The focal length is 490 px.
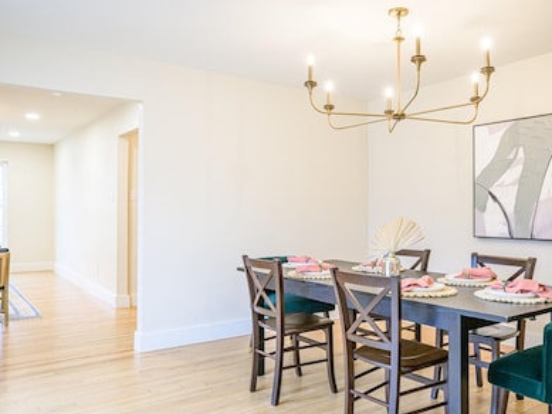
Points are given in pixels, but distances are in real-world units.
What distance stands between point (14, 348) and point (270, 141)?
2936 millimetres

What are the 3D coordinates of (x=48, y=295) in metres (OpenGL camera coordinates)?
(-3.07, -1.21, -7.00)

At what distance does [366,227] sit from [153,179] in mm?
2544

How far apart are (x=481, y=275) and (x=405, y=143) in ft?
8.48

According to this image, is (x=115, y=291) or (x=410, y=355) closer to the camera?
(x=410, y=355)

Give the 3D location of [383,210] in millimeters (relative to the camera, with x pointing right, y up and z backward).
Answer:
(1230, -40, -5518)

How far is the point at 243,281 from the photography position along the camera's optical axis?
15.9 feet

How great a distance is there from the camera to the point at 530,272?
9.79ft

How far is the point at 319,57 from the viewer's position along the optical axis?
4.11 meters

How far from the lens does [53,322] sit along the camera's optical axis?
17.7ft

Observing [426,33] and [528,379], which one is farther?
[426,33]

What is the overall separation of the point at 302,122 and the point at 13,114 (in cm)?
396

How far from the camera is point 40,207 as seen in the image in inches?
382

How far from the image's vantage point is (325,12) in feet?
10.3

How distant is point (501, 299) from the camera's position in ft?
7.44

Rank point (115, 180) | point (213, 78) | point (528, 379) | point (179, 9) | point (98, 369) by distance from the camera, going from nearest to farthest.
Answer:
point (528, 379)
point (179, 9)
point (98, 369)
point (213, 78)
point (115, 180)

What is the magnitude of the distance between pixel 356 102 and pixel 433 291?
143 inches

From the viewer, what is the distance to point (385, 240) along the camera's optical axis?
3008 mm

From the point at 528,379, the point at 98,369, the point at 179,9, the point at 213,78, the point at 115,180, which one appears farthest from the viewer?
the point at 115,180

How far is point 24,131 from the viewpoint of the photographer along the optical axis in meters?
8.10

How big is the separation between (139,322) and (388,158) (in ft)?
10.1

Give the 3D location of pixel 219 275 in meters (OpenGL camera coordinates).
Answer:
(-0.52, -0.65, -4.71)

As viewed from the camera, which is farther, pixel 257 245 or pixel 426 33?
pixel 257 245
